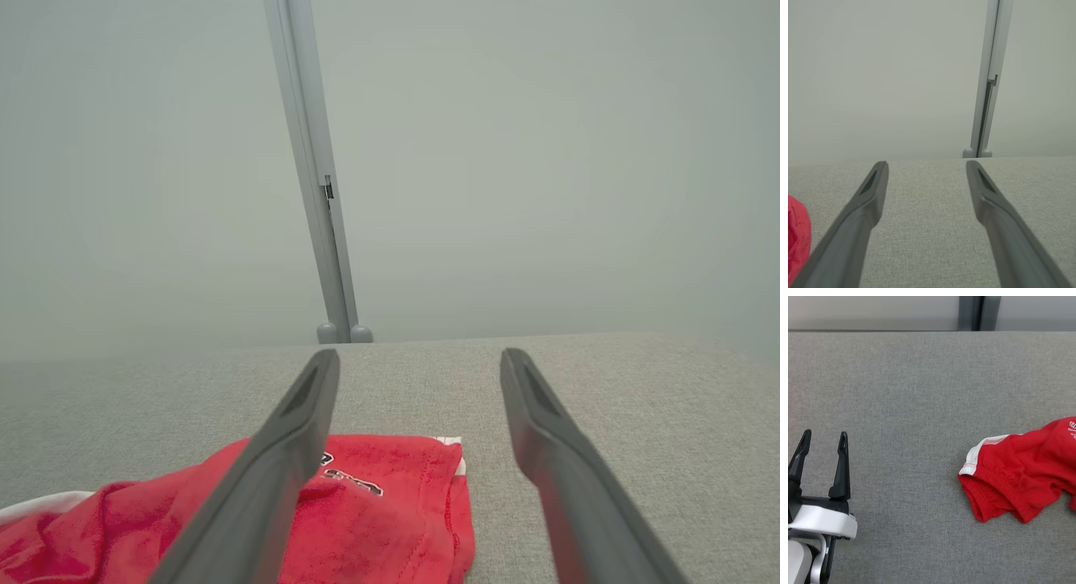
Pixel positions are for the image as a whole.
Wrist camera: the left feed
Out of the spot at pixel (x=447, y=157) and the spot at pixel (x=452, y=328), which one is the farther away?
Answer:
spot at pixel (x=452, y=328)
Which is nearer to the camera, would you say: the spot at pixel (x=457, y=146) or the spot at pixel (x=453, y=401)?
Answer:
spot at pixel (x=453, y=401)
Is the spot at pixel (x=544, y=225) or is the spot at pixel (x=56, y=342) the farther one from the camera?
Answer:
spot at pixel (x=56, y=342)
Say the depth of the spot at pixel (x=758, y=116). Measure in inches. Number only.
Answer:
20.4
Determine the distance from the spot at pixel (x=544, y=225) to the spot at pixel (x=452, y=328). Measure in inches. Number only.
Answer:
9.1
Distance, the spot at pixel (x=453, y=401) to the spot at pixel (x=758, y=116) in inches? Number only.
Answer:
23.4
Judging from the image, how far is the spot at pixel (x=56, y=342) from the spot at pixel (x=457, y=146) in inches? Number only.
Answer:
35.0
